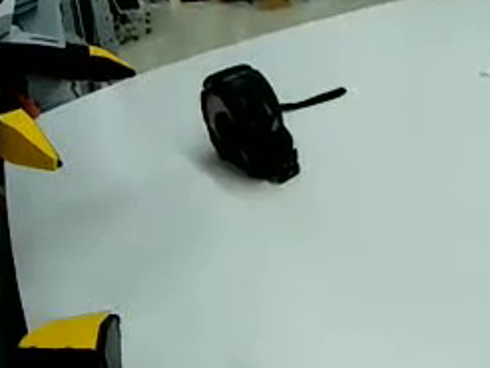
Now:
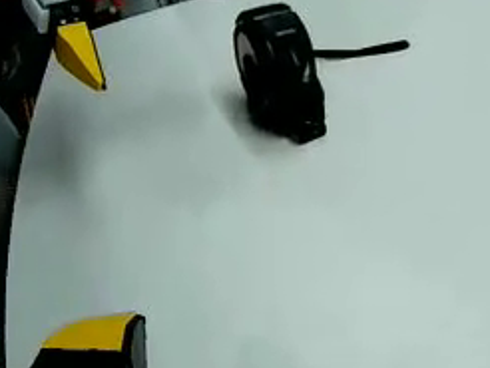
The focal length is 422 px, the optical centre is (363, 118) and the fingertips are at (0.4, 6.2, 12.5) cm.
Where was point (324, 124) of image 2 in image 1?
[297, 164]
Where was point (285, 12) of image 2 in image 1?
[249, 71]
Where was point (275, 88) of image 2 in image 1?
[249, 139]
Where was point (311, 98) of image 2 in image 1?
[282, 143]
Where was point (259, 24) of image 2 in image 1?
[229, 84]
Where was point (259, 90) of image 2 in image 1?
[233, 144]
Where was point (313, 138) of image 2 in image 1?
[290, 177]
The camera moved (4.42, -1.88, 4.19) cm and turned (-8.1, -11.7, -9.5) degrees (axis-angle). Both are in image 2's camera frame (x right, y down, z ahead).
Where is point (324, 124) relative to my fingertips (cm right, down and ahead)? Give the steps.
In image 1: (297, 164)
Lens distortion: small
Corrected for the turn = (297, 164) rotated by (8.1, 11.7, 9.5) degrees = (382, 100)
Shift in x = 382 - 324 = 58 px
Pixels from centre = 382 - 363 = 19 px
Depth = (focal length * move right - pixels from centre * move ahead) / shift = (422 * 4.42 - 19 * 4.19) / 58 = (1865.24 - 79.61) / 58 = 1785.63 / 58 = 30.8 cm
Right of the camera = (x - centre x) * depth / focal length = (324 - 363) * 30.8 / 422 = -2.8 cm
Down from the camera = (y - centre y) * depth / focal length = (124 - 118) * 30.8 / 422 = 0.4 cm
Offset = (right, down, depth) - fingertips = (-2.8, 0.4, 30.8) - (0.4, 6.2, 12.5) = (-3.2, -5.8, 18.3) cm
Between the fingers? no
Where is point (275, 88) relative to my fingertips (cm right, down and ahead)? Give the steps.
In image 1: (249, 139)
Lens distortion: small
Corrected for the turn = (249, 139) rotated by (8.1, 11.7, 9.5) degrees = (340, 68)
Shift in x = 340 - 275 = 65 px
Pixels from centre = 340 - 363 = -23 px
Depth = (focal length * move right - pixels from centre * move ahead) / shift = (422 * 4.42 - (-23) * 4.19) / 65 = (1865.24 - (-96.37)) / 65 = 1961.61 / 65 = 30.2 cm
Right of the camera = (x - centre x) * depth / focal length = (275 - 363) * 30.2 / 422 = -6.3 cm
Down from the camera = (y - centre y) * depth / focal length = (88 - 118) * 30.2 / 422 = -2.1 cm
Offset = (right, down, depth) - fingertips = (-6.3, -2.1, 30.2) - (0.4, 6.2, 12.5) = (-6.7, -8.3, 17.7) cm
Between the fingers? no
